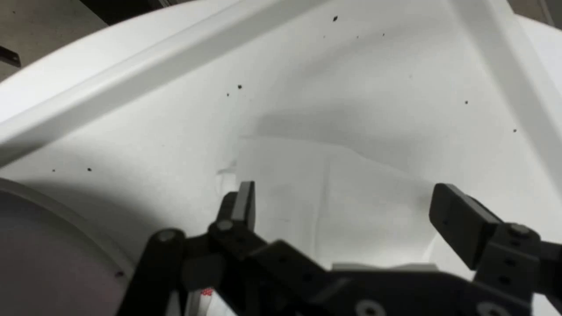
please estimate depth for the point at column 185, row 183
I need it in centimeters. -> about 24.0 cm
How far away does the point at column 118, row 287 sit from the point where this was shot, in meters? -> about 0.233 m
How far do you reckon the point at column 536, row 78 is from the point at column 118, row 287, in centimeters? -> about 33.0 cm
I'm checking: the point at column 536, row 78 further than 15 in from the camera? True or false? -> false
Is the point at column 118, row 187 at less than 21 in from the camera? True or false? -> true
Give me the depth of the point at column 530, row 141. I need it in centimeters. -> about 23.0 cm
